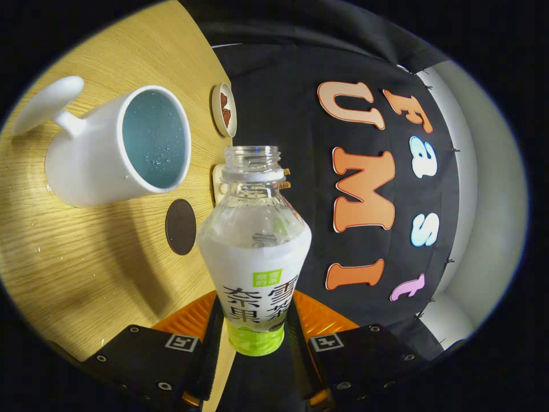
Operator: Distance, the spot at (x=100, y=199) to the dark coaster seen at (x=180, y=227) in centimetres?
Robot: about 19.7 centimetres
Operator: I'm trying to figure out if the dark coaster seen at (x=180, y=227) or the white cup seen at (x=114, y=151) is closer to the camera. Which?
Robot: the white cup
Operator: How far would I have to move to get from the white cup seen at (x=114, y=151) to the spot at (x=393, y=296) in a straight line in centimetres?
Robot: about 111.3 centimetres
Operator: How far off is the spot at (x=269, y=301) from whoever took this picture in centimetres?
Robot: about 8.8 centimetres
Operator: Please tell me the depth of the spot at (x=283, y=352) as seen from the camera. Answer in centimetres.
Robot: about 67.6 centimetres
Operator: how far away is the spot at (x=162, y=339) from the spot at (x=99, y=169)
Answer in centimetres.
Robot: about 9.6 centimetres
Operator: Quick one: the spot at (x=131, y=194) or the spot at (x=393, y=296), which is farther out from the camera?
Robot: the spot at (x=393, y=296)
Operator: Please tell me the depth of the spot at (x=100, y=199) as seen from the camera. Answer in centimetres.
Robot: about 7.2 centimetres
